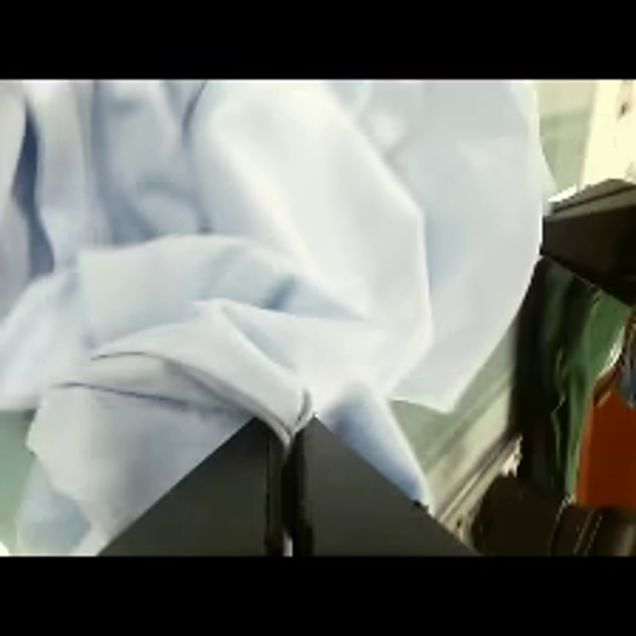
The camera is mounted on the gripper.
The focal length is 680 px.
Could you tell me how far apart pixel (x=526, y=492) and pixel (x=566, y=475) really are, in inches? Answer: 4.4 in
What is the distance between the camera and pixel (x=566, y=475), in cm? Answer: 73.1 cm
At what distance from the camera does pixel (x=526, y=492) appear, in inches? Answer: 25.3 in
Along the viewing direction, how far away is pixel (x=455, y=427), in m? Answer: 0.581 m
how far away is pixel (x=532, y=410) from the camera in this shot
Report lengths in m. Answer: 0.714 m
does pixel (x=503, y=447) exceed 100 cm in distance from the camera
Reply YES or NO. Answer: NO
